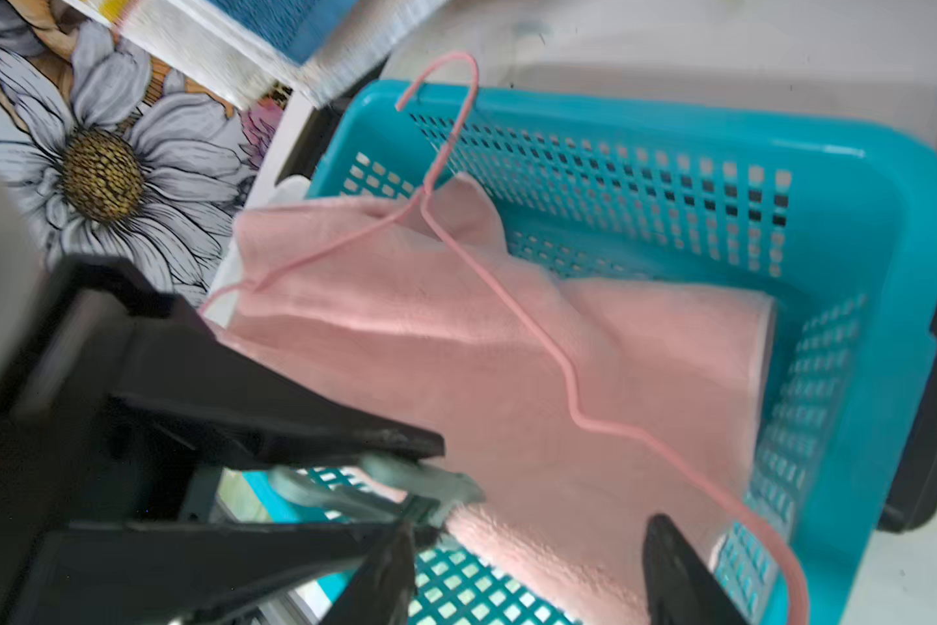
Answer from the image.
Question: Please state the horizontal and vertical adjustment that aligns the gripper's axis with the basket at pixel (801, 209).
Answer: Shift it 0.115 m to the right and 0.032 m up.

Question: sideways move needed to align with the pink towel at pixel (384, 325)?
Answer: Close to 0.093 m to the left.

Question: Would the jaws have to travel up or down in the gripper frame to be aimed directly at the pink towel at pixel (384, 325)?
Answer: In the gripper frame, pointing straight at the pink towel at pixel (384, 325) requires the gripper to move down.

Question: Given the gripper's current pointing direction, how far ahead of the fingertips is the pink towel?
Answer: About 0.175 m along the axis.

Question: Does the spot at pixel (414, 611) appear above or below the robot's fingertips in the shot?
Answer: In the shot, the spot at pixel (414, 611) is below the robot's fingertips.

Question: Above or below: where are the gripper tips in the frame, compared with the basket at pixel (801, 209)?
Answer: In the frame, the gripper tips are below the basket at pixel (801, 209).

